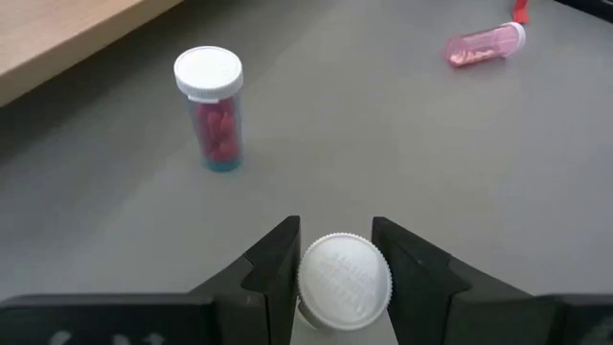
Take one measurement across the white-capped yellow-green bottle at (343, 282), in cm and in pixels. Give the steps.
True size ≈ 2.6 cm
Edge pixels: (298, 282), (392, 282)
Apparent size = 392 - 298 = 94 px
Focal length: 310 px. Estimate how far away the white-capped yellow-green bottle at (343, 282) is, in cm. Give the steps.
Distance = focal length × true size / apparent size = 310 × 2.6 / 94 = 8.6 cm
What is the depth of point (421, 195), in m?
0.178
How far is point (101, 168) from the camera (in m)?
0.160
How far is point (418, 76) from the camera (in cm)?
23.6
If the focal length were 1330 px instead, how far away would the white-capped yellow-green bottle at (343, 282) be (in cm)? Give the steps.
Distance = focal length × true size / apparent size = 1330 × 2.6 / 94 = 36.8 cm
